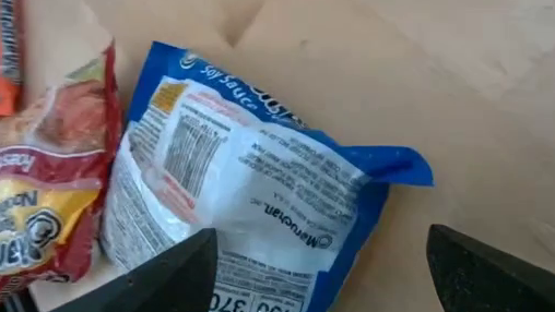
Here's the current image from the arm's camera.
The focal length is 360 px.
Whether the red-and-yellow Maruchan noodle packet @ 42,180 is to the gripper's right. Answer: no
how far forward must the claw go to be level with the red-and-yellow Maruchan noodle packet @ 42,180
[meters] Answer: roughly 0.065 m
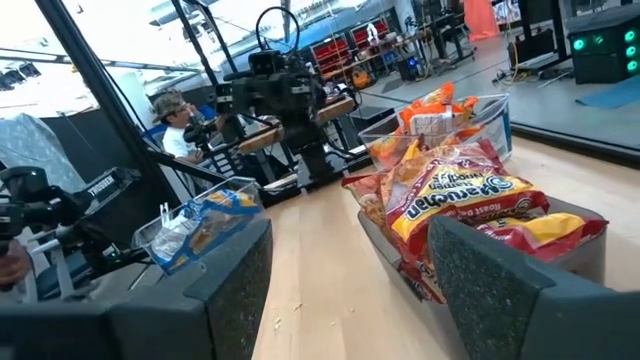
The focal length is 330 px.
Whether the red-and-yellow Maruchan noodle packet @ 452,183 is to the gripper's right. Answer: yes
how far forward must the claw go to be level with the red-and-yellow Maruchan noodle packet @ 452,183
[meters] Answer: roughly 0.164 m
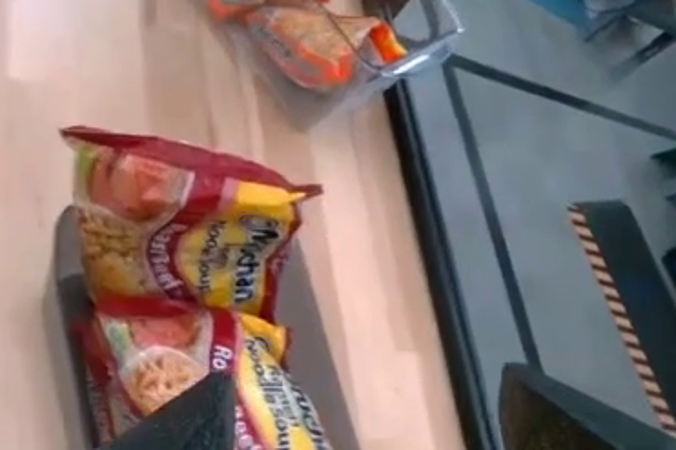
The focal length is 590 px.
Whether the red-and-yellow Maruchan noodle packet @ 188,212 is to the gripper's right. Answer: no
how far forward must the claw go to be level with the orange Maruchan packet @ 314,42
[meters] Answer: roughly 0.412 m
